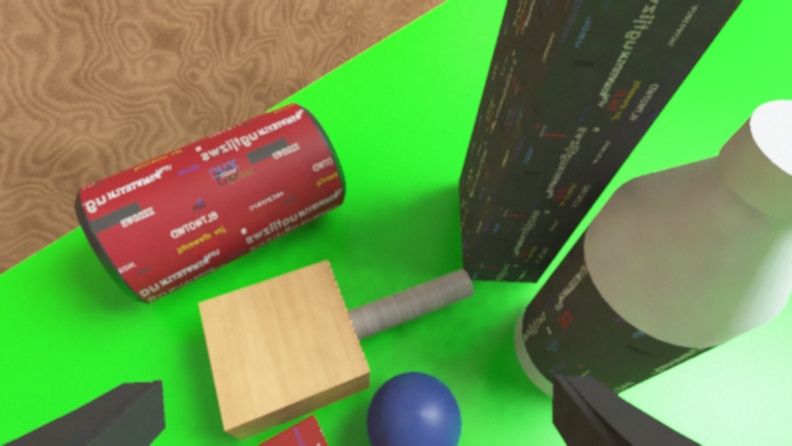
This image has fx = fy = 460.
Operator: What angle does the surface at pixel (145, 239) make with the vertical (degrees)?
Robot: Approximately 47°.
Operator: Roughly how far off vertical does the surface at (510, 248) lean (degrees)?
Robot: Approximately 0°.
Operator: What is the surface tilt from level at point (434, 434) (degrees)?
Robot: Approximately 30°.
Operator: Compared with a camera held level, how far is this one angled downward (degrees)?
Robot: Approximately 57°.
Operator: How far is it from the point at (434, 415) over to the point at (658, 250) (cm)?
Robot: Approximately 11cm.
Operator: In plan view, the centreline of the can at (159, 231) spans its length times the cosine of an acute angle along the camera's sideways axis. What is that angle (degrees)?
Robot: Approximately 34°.
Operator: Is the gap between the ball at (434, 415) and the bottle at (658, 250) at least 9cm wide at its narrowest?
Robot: No.
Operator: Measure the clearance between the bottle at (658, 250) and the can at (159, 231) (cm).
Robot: Approximately 12cm.
